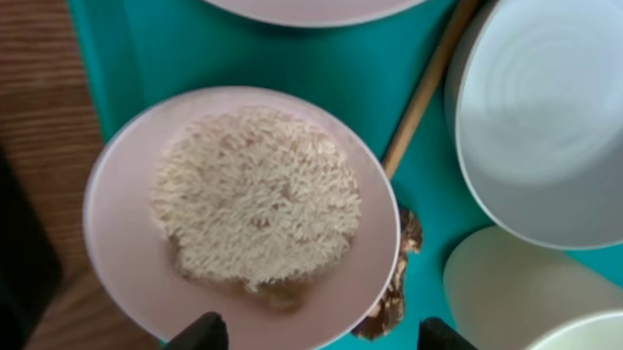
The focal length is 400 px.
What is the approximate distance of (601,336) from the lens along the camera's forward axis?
129 mm

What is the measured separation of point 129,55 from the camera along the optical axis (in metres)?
0.174

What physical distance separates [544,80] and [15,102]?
0.236m

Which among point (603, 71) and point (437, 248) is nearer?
point (603, 71)

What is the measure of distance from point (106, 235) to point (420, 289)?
0.160m

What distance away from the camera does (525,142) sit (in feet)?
0.613

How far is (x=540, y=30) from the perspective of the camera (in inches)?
6.59

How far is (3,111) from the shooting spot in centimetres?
18.5

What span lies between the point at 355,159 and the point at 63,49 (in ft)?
0.439

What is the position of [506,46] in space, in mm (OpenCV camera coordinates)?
(82, -54, 169)

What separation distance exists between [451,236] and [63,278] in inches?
8.18

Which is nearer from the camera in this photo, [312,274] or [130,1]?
[130,1]

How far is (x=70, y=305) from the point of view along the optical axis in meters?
0.222

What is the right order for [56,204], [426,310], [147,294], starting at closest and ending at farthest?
[147,294] < [56,204] < [426,310]

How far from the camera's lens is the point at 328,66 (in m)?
0.180

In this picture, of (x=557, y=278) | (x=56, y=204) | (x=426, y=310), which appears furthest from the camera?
(x=426, y=310)

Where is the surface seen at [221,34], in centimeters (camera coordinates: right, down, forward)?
(-3.8, -5.9, 17.4)

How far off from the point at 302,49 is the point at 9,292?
161mm

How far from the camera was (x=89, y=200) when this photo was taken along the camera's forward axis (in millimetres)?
145

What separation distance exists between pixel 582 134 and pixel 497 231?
60 millimetres

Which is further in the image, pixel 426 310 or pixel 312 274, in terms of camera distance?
pixel 426 310

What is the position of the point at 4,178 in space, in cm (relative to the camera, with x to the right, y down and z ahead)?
(-14.1, 0.2, 18.8)

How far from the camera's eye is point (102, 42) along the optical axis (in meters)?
0.166
